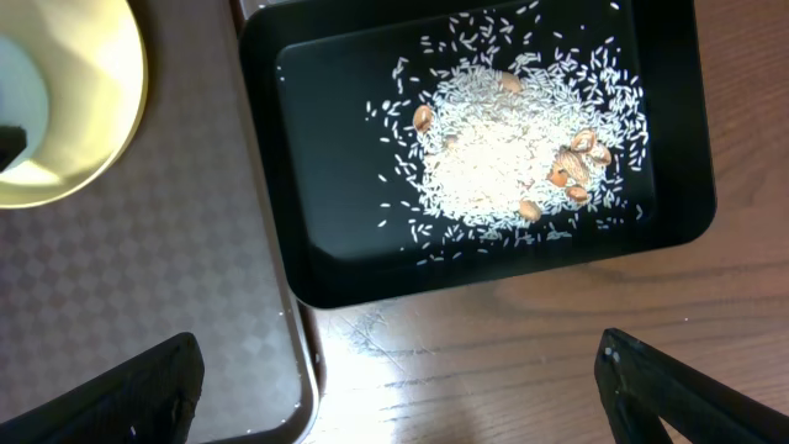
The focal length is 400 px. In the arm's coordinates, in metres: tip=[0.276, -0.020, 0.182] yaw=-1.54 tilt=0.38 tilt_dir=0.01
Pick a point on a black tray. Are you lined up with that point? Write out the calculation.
Black tray: at (265, 162)
Where the gripper would land: (390, 256)
Offset right in the picture ≈ -0.080 m
Offset up in the picture ≈ 0.064 m
Picture right, in the arm's axes = (cos(yaw), sin(yaw)) = (cos(-1.54), sin(-1.54)) = (0.031, -1.000)
Picture up, in the arm's axes = (-sin(yaw), cos(yaw)) = (1.000, 0.031)
Move = offset right * picture right + offset up * picture up = -0.080 * (0.031, -1.000) + 0.064 * (1.000, 0.031) = (0.062, 0.082) m
Goal = tip + move = (0.276, -0.020) + (0.062, 0.082) = (0.338, 0.062) m
Distance to move = sqrt(0.062^2 + 0.082^2) = 0.103 m
Lined up (within 0.02 m)? 0.103 >= 0.02, so no
